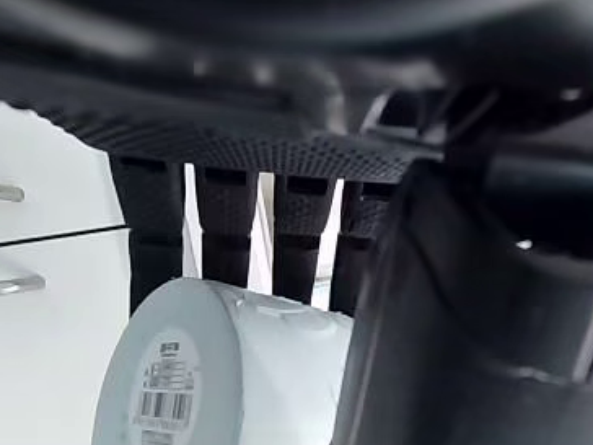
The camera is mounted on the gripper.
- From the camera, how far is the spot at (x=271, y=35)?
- 5.0 centimetres
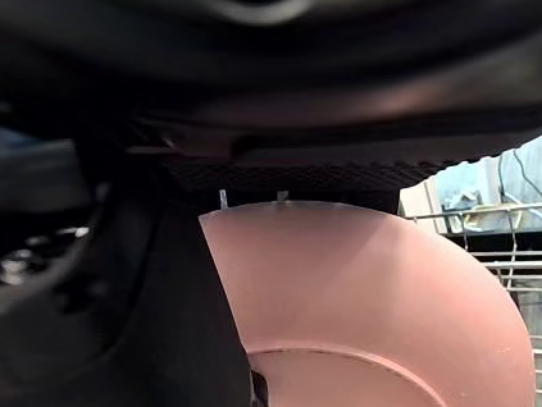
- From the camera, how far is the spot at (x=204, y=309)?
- 7.6 centimetres
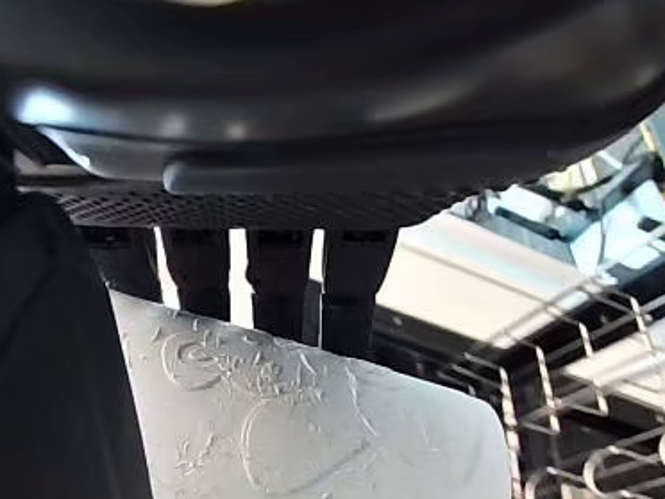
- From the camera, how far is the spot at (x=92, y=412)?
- 5.8 centimetres
